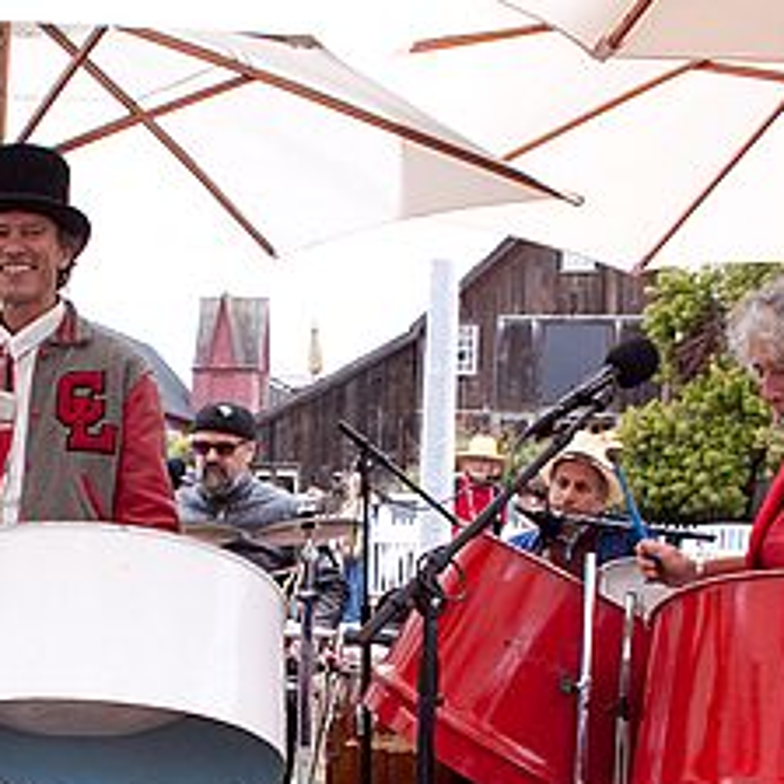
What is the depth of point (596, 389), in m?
2.133
